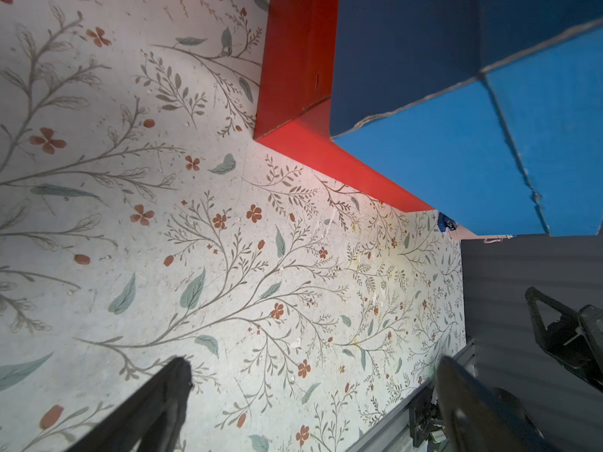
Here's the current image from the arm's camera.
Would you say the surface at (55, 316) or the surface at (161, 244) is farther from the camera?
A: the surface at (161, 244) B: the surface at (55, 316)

A

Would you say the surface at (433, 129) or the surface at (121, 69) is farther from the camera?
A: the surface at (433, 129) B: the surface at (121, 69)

B

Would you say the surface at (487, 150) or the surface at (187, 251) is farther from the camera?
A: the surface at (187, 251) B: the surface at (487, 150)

A

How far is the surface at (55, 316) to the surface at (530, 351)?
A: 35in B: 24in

A

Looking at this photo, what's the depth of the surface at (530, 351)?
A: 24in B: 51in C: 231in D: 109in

A

